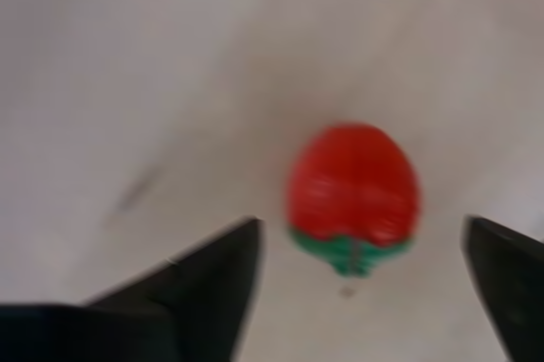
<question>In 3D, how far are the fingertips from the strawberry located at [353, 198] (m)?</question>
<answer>approximately 0.017m</answer>
